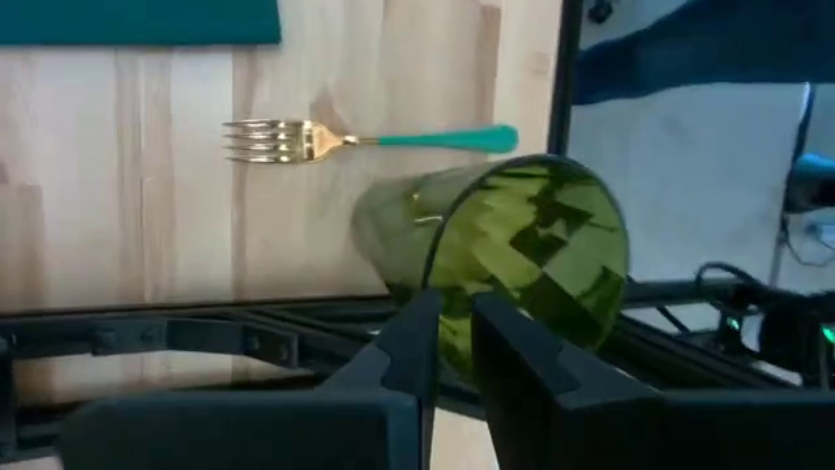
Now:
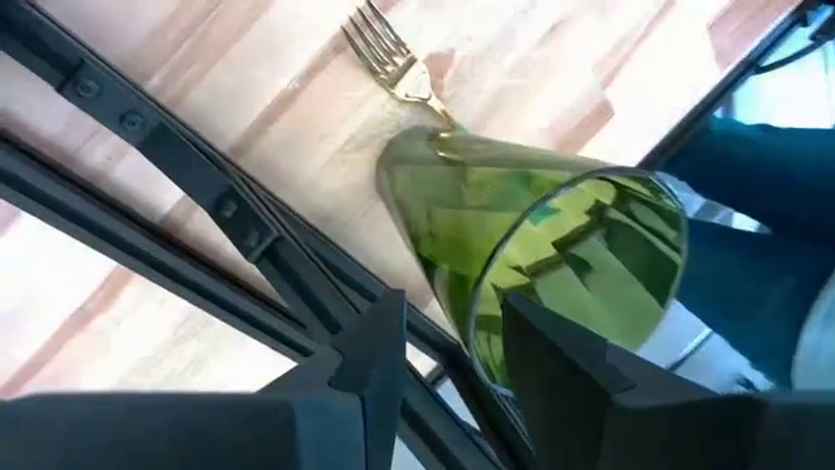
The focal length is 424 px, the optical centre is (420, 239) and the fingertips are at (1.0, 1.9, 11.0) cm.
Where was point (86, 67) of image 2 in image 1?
[97, 326]
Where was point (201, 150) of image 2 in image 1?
[207, 316]
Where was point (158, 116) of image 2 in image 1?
[164, 318]
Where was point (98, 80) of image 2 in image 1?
[110, 328]
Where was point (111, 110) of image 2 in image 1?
[133, 339]
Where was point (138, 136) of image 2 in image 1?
[162, 341]
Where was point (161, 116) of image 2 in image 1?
[165, 316]
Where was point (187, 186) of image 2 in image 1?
[218, 348]
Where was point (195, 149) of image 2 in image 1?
[202, 320]
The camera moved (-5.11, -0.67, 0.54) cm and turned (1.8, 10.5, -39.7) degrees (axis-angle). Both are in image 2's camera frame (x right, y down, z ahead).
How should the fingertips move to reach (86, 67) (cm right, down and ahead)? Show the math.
In image 1: (97, 326)
Lens distortion: small
Corrected for the turn = (97, 326) rotated by (-1.8, -10.5, 39.7) degrees = (-23, 58)
Disparity in x = -23 - 86 = -109 px
Pixels from centre = -23 - 420 = -443 px
Depth = (focal length * move right - pixels from centre * move ahead) / disparity = (424 * (-5.11) - (-443) * 0.54) / (-109) = (-2166.64 - (-239.22)) / (-109) = -1927.42 / (-109) = 17.7 cm
Right of the camera ≈ -14.2 cm
Down from the camera ≈ -7.3 cm
From the fingertips = (right, down, depth) - fingertips = (-14.2, -7.3, 17.7) - (1.0, 1.9, 11.0) = (-15.2, -9.2, 6.7) cm
Between the fingers? no
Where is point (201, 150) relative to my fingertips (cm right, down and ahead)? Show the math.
In image 1: (207, 316)
Lens distortion: small
Corrected for the turn = (207, 316) rotated by (-1.8, -10.5, 39.7) degrees = (99, 137)
Disparity in x = 99 - 201 = -102 px
Pixels from centre = 99 - 420 = -321 px
Depth = (focal length * move right - pixels from centre * move ahead) / disparity = (424 * (-5.11) - (-321) * 0.54) / (-102) = (-2166.64 - (-173.34)) / (-102) = -1993.3 / (-102) = 19.5 cm
Right of the camera = (x - centre x) * depth / focal length = (201 - 420) * 19.5 / 424 = -10.1 cm
Down from the camera = (y - centre y) * depth / focal length = (150 - 239) * 19.5 / 424 = -4.1 cm
From the fingertips = (right, down, depth) - fingertips = (-10.1, -4.1, 19.5) - (1.0, 1.9, 11.0) = (-11.1, -6.0, 8.5) cm
Between the fingers? no
